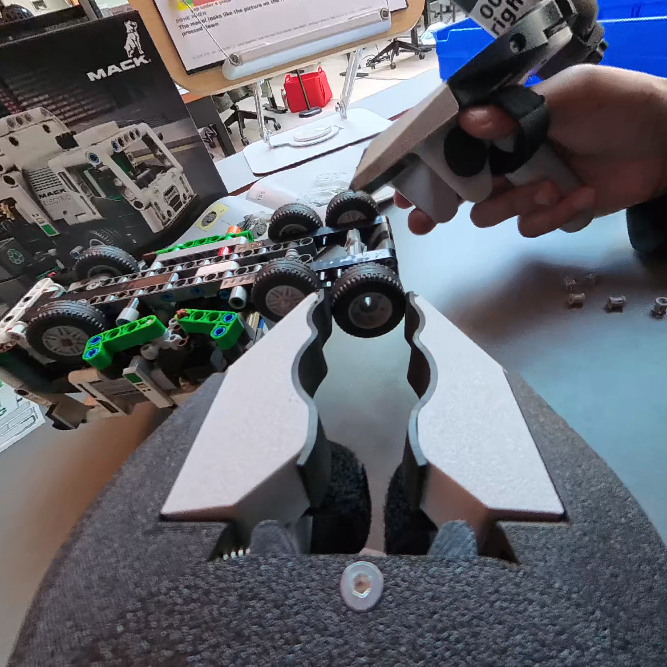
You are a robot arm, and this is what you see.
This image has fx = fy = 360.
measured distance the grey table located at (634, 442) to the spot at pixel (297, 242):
189 millimeters.
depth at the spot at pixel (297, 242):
186 millimeters.
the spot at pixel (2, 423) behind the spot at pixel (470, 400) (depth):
206 millimeters.
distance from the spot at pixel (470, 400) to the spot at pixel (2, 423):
347 millimeters.
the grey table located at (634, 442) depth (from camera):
154 millimeters.
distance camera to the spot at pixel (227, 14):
421 millimeters.
